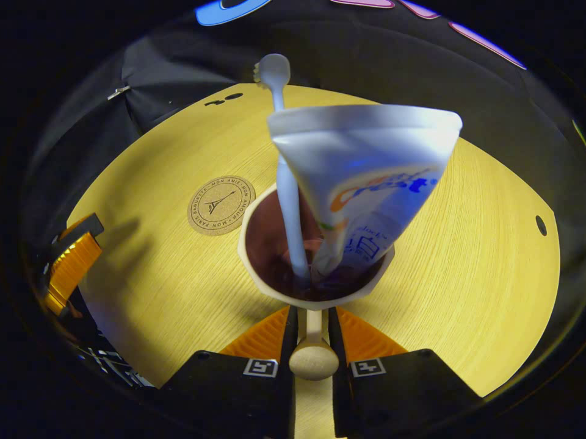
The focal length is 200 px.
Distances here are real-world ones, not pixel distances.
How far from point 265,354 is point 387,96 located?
509 mm

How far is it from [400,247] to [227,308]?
0.180 m

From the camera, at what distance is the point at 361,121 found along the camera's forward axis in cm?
4.0

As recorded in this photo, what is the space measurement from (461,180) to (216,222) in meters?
0.344

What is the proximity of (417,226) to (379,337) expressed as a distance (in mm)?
148

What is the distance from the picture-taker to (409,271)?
159 millimetres

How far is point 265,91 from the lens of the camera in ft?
1.404

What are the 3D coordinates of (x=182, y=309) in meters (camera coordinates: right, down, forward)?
(-0.116, 0.102, 0.160)

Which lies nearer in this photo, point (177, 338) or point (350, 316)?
point (350, 316)

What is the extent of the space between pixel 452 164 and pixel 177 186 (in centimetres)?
42.7

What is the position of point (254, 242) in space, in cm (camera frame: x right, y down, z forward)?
(-2.2, 1.5, 11.3)

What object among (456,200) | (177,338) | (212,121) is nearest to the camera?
(177,338)

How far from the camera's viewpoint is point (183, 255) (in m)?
0.194

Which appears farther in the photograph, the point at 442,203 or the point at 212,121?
the point at 212,121

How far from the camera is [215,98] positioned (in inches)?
18.27

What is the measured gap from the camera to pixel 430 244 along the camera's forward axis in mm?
170

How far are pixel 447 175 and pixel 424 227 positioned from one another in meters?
0.124

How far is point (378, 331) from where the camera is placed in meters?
0.091

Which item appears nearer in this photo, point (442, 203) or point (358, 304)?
point (358, 304)

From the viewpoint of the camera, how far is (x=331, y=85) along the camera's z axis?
380 mm

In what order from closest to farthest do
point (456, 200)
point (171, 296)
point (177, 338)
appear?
point (177, 338) < point (171, 296) < point (456, 200)

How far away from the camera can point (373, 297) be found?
0.152 meters

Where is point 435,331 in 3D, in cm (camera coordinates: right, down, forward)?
(13.2, 12.1, 12.0)
